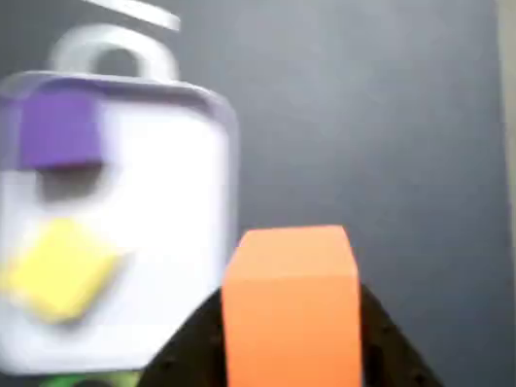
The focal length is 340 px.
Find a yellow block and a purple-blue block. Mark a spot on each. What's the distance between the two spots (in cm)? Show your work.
Yellow block: at (60, 275), depth: about 11.2 cm
Purple-blue block: at (60, 129), depth: about 11.0 cm
Difference in the image plane: about 4.9 cm
Depth difference = 11.2 - 11.0 = 0.2 cm
Distance = sqrt(difference in the image plane^2 + depth difference^2) = sqrt(4.9^2 + 0.2^2) = 4.9 cm
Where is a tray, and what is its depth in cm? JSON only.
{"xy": [159, 199], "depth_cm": 12.9}
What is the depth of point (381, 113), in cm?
15.9
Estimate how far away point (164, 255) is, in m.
0.128
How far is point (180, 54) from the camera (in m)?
0.134
